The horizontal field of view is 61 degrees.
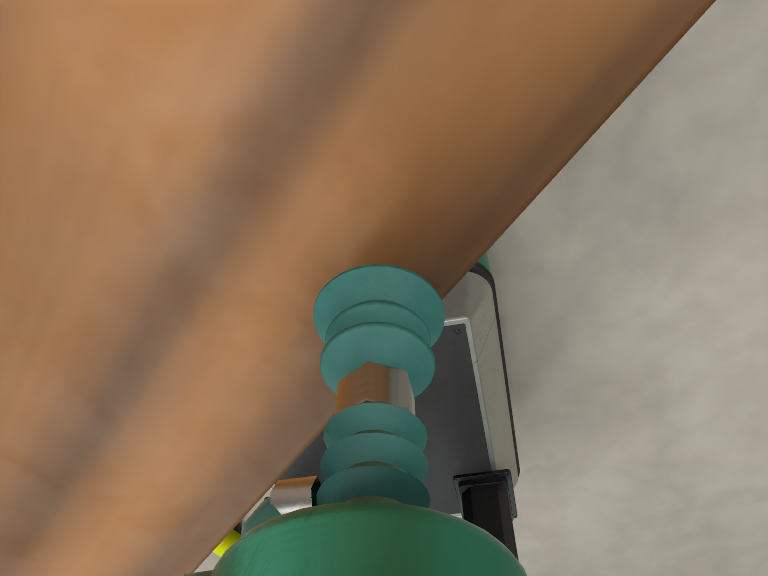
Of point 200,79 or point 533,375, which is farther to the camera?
point 533,375

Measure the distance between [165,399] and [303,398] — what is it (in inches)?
1.16

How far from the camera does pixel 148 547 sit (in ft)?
0.57

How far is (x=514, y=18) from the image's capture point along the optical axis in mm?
90

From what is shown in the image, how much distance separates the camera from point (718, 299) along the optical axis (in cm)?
121.6

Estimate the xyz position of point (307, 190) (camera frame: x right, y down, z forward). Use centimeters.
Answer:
(-1.3, -1.6, 10.7)

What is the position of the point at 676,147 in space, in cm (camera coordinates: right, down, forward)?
(46.2, -22.2, 102.9)

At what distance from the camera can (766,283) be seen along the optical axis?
1191 mm

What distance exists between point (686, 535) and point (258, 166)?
190.9cm

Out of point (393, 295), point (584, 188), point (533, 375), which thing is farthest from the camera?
point (533, 375)

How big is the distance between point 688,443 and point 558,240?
66.8cm

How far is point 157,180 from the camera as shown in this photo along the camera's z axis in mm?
106

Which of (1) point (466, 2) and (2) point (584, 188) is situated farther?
(2) point (584, 188)

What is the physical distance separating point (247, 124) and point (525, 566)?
192.6 cm

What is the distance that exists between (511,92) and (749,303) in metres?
1.31

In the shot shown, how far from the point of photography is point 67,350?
13.0 centimetres

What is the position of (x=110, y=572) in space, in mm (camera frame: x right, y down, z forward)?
(-77, 80, 183)

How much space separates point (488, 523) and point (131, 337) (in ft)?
3.42

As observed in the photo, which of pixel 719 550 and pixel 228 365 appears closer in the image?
pixel 228 365

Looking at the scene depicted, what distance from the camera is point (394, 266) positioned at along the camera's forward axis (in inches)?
4.57

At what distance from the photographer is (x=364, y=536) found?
66 mm

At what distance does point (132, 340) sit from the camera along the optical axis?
5.05 inches

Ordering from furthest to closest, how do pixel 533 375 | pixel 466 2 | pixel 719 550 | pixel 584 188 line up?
pixel 719 550 > pixel 533 375 > pixel 584 188 > pixel 466 2
